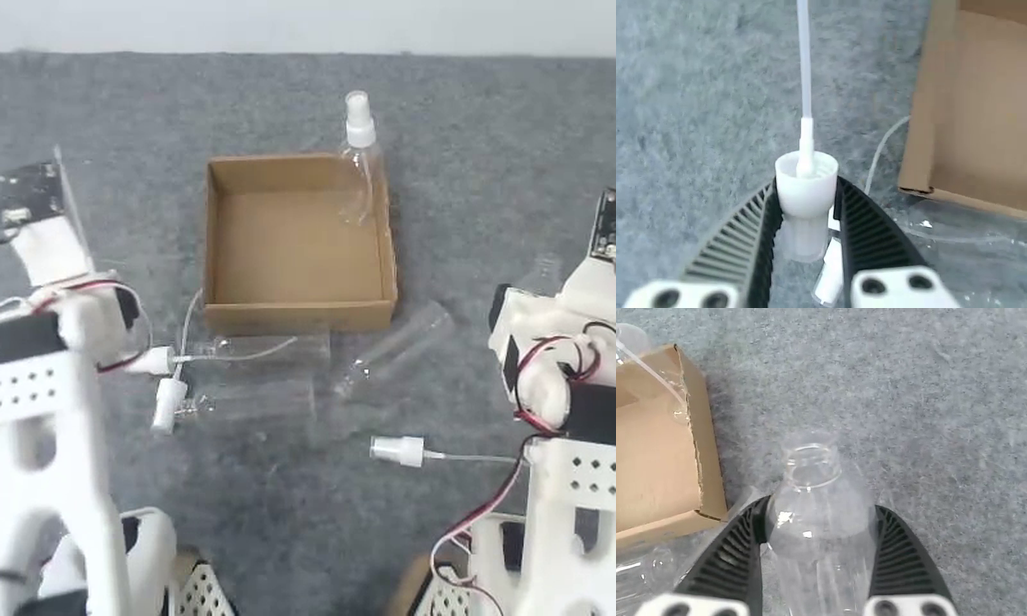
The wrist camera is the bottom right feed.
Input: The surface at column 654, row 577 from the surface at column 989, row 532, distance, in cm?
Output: That's roughly 28.3 cm.
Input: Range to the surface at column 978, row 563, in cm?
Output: Roughly 22.3 cm from the viewpoint.
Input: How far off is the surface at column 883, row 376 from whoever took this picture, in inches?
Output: Roughly 11.4 in.
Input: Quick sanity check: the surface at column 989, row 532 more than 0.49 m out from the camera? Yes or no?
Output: no
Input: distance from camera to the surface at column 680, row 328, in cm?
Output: Around 34.7 cm.
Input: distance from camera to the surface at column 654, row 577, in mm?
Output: The depth is 256 mm.
